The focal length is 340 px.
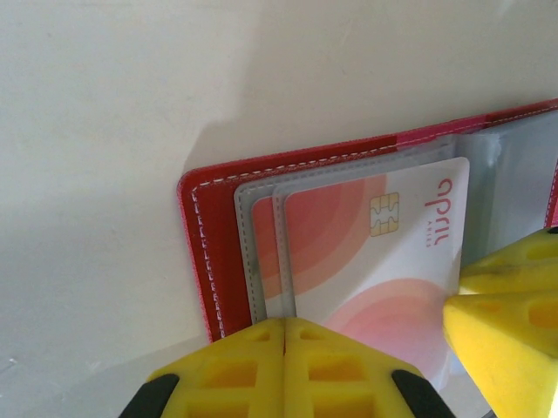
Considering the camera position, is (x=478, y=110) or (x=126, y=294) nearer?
(x=126, y=294)

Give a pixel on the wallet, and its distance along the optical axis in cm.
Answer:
(196, 253), 7.9 cm

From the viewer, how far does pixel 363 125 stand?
0.307 feet

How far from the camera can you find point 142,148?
68mm

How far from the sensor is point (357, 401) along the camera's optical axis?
5.8cm

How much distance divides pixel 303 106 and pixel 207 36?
2.7cm

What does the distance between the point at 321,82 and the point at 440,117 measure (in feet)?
0.157

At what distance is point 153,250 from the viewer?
0.075m

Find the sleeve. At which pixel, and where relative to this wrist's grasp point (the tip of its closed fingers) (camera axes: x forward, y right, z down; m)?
(260, 262), offset (-0.010, -0.006, -0.022)

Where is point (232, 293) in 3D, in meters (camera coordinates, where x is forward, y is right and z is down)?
(0.085, -0.012, 0.021)

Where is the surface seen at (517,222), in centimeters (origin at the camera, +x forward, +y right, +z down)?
(13.2, 9.3, 0.5)

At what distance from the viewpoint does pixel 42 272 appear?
0.215ft

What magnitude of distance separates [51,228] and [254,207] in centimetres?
4.0

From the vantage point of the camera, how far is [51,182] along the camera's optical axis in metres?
0.062

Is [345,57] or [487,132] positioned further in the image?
[487,132]

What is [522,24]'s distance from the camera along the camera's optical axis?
0.115 metres

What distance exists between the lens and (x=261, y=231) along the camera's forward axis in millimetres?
82

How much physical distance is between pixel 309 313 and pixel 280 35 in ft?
0.233
